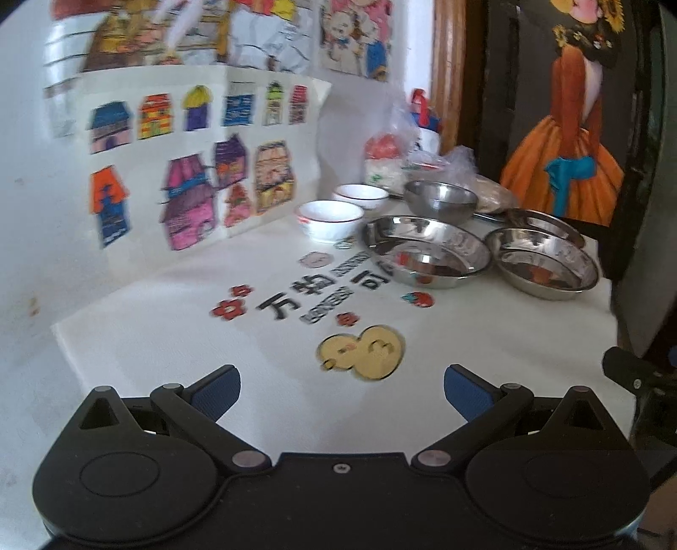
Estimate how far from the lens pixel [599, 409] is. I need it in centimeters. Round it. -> Approx. 7 centimeters
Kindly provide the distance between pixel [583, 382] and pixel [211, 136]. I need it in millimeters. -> Approx. 463 millimeters
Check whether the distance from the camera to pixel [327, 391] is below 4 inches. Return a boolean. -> False
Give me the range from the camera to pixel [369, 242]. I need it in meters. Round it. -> Approx. 0.35 meters
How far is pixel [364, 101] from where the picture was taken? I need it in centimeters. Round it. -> Approx. 54 centimeters
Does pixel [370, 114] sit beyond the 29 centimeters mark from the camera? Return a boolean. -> True
